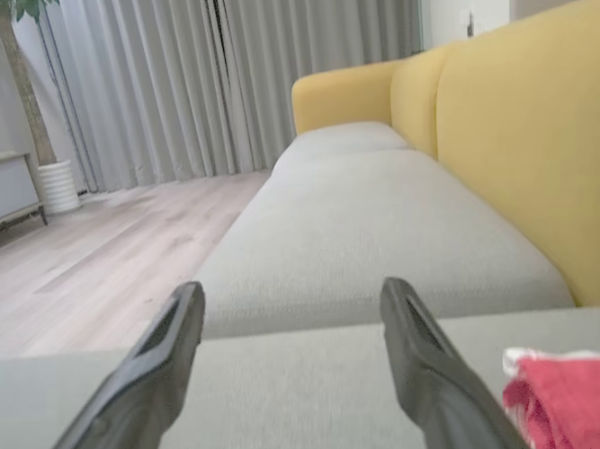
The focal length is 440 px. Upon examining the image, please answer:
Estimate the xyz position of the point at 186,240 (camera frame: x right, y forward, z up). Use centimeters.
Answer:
(-54.2, 211.2, -7.8)

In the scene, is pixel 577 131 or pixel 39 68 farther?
pixel 39 68

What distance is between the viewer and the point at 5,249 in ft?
7.991

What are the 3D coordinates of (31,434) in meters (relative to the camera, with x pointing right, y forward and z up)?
(-0.213, 0.332, -0.167)

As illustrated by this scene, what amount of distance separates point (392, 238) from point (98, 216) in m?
2.618

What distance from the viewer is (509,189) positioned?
85.1 cm

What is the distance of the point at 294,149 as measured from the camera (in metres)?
2.141

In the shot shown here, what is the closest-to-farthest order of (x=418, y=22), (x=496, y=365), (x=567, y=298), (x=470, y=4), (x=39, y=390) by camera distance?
(x=496, y=365), (x=39, y=390), (x=567, y=298), (x=470, y=4), (x=418, y=22)

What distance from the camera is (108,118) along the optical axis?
372.6 centimetres

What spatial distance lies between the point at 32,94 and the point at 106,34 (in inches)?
31.72

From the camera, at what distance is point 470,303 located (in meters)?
0.587

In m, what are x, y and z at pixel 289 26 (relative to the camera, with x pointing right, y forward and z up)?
(-0.081, 3.421, 1.470)

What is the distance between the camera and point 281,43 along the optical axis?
345.7 centimetres

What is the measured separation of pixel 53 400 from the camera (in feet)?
1.229

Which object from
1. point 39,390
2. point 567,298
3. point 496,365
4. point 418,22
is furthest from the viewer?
point 418,22

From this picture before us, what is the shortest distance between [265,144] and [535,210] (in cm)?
307.4

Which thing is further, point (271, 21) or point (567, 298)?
point (271, 21)

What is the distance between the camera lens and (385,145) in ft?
5.598

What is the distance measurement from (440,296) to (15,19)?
3576 millimetres

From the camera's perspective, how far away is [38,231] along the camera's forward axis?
2767 mm

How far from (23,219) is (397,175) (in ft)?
9.634

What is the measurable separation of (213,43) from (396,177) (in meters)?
2.847
